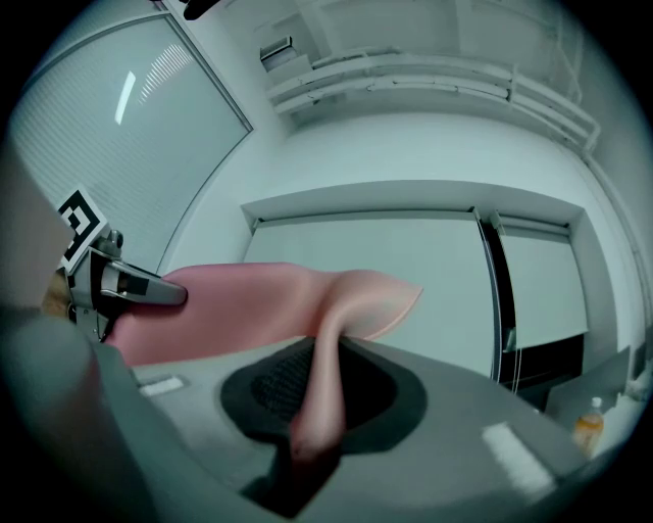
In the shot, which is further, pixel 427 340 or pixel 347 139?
pixel 347 139

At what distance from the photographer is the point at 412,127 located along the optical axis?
757mm

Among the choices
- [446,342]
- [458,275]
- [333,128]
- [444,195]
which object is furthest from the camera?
[333,128]

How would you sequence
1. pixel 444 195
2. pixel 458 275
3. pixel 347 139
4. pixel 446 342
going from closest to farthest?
pixel 446 342
pixel 458 275
pixel 444 195
pixel 347 139

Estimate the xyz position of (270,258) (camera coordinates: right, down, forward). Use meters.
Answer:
(-0.319, -0.003, 0.829)

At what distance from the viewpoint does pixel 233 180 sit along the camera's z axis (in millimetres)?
833

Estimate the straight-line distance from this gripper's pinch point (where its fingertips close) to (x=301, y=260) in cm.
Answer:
66.3

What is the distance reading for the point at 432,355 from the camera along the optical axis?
1.386 ft

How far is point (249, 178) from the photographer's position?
950 millimetres

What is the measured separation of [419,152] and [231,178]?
1101mm

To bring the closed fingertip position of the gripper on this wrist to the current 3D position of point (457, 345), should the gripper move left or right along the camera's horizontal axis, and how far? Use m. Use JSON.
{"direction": "right", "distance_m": 0.460}

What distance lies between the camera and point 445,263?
533 millimetres

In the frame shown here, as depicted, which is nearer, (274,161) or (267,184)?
(267,184)

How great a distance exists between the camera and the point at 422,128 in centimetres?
72.6

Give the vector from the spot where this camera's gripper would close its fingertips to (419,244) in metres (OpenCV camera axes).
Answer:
(0.397, -0.116, 0.492)

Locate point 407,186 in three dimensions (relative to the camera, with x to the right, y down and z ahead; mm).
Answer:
(344, -317, 590)

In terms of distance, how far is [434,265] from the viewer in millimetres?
546

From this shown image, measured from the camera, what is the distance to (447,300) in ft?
1.568

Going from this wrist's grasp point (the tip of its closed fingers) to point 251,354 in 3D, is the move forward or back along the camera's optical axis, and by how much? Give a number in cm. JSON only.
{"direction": "back", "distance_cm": 3.7}

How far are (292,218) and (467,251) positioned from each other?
3.024 ft

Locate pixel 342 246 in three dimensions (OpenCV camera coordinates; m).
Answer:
(0.066, -0.059, 0.715)

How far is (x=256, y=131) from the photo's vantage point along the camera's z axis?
37.05 inches

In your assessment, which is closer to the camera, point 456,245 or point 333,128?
point 456,245

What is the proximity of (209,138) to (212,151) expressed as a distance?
0.297ft

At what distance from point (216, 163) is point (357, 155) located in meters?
0.844

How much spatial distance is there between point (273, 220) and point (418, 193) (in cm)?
84.3

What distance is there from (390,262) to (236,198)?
38.35 inches
